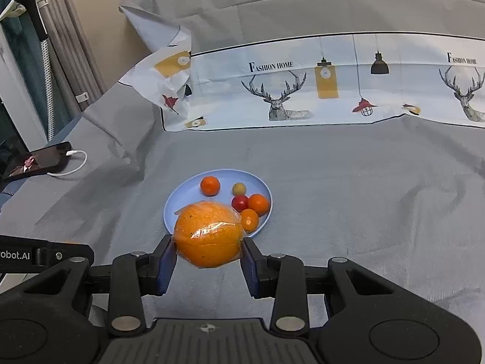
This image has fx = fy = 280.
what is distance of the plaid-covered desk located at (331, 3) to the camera I can't spot any plaid-covered desk.
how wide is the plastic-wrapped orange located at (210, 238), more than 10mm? yes
